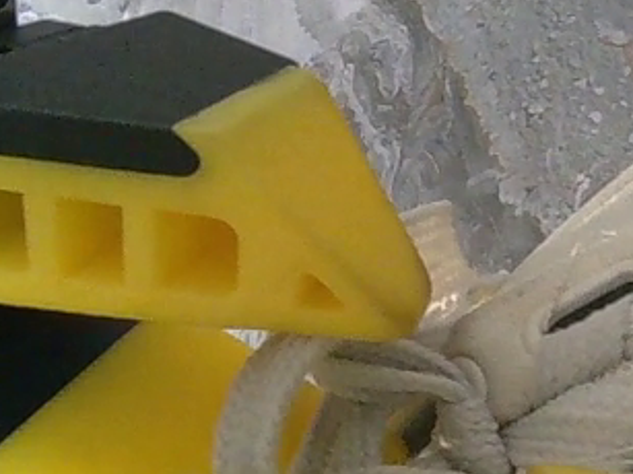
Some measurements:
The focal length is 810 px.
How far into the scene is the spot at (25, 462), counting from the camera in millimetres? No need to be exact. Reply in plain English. Measured from the camera, the spot at (25, 462) is 120 mm away.
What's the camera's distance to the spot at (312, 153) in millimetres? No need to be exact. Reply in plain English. The range from the camera to the spot at (312, 153) is 103 mm.
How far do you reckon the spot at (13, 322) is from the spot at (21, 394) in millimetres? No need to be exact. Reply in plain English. The estimated distance from the spot at (21, 394) to the spot at (13, 322) is 21 mm.
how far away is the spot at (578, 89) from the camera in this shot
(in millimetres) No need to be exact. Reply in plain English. The spot at (578, 89) appears at a camera distance of 220 mm.
